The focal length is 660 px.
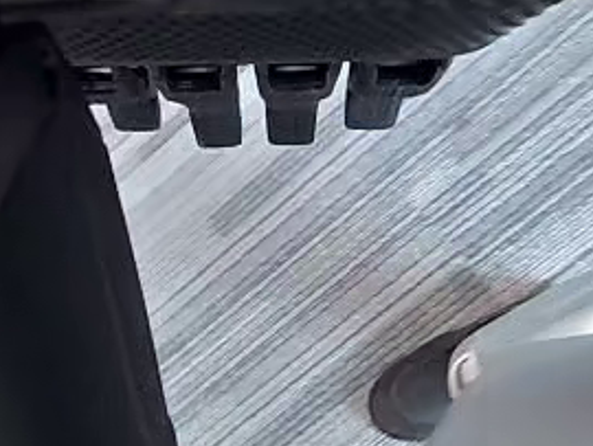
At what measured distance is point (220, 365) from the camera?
1.946 ft

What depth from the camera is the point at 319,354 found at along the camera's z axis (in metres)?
0.58

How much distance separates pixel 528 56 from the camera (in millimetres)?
590

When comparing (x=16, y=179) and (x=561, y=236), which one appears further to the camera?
(x=561, y=236)

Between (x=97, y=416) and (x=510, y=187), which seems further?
(x=510, y=187)

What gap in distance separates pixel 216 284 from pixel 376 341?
152mm

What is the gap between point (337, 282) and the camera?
58.4 centimetres

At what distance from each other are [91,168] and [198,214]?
0.57 metres

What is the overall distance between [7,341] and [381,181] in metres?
0.56

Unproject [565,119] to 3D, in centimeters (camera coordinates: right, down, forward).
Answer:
(21.8, -8.4, 57.3)

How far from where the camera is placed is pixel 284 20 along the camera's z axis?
0.214ft

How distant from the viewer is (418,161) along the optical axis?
0.59m

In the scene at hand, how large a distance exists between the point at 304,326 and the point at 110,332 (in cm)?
53.3

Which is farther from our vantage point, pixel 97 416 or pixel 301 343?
pixel 301 343

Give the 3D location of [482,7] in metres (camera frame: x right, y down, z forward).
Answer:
(0.017, -0.020, 0.065)

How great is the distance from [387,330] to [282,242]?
12.0 cm

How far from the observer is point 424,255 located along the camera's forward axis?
0.57 m

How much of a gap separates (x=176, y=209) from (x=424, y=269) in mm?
235

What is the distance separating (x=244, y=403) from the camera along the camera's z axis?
1.909 feet

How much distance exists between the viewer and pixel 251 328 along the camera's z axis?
23.35 inches

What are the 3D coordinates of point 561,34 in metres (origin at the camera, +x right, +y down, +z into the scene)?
(0.220, -0.158, 0.587)
